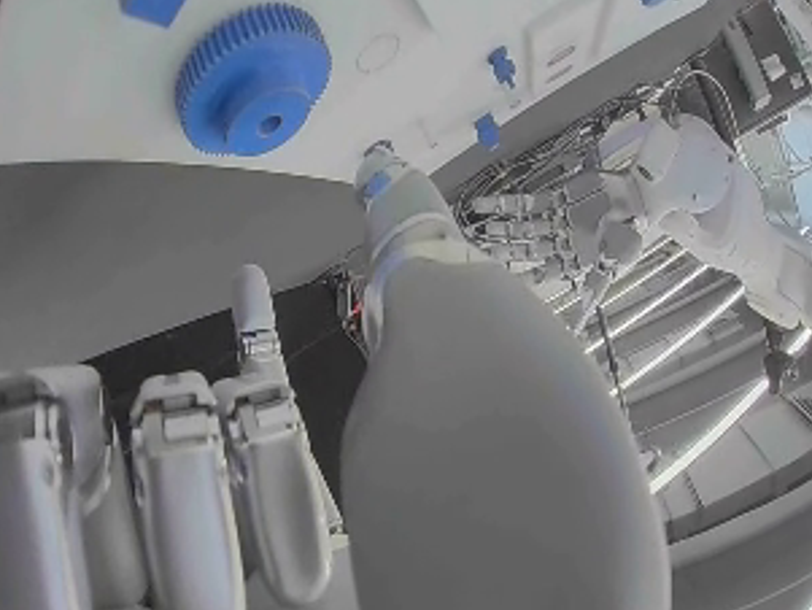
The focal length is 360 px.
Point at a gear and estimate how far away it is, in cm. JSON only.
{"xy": [249, 85], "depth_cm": 10.9}
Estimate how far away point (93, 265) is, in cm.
19.2
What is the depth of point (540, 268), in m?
0.392
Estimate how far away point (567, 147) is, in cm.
56.3
